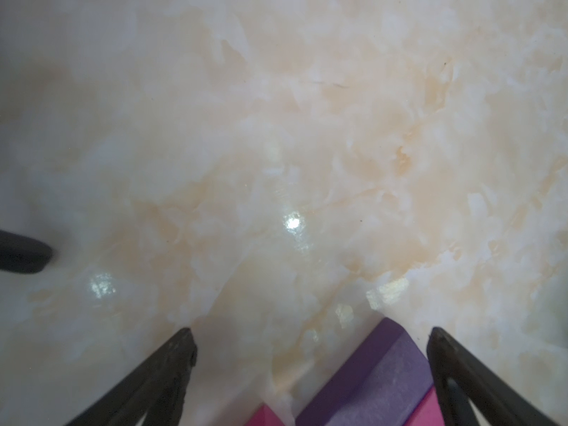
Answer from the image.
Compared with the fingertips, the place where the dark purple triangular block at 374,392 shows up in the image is lower.
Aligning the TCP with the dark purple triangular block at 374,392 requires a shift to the right.
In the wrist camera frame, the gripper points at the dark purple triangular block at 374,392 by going down.
